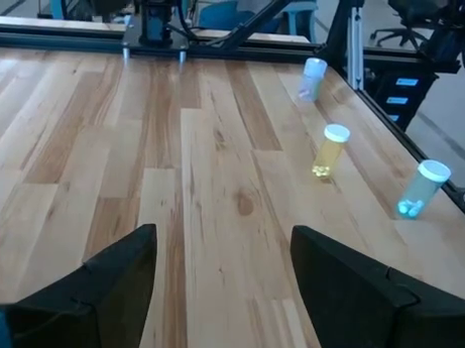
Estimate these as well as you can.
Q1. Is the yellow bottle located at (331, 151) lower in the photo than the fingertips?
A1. No.

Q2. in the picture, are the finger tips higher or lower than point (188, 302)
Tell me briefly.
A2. In the picture, the finger tips appear higher than point (188, 302).

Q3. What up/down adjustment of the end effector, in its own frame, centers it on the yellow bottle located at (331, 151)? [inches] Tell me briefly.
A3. Move the gripper 1.4 in down.

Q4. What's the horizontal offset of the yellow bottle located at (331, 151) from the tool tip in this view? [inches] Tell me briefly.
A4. About 5.4 in to the right.

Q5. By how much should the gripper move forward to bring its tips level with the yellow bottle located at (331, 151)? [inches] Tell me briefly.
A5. That'd be 10.4 in.

